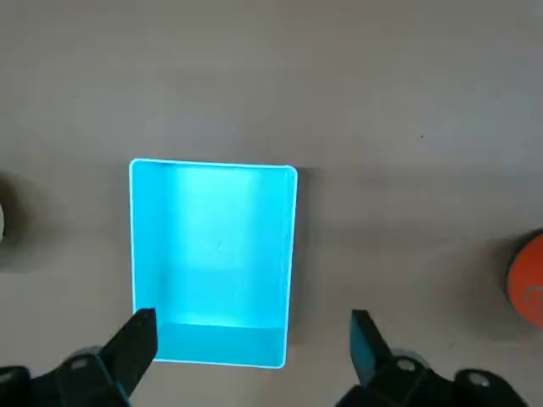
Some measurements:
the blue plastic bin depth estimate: 0.592 m
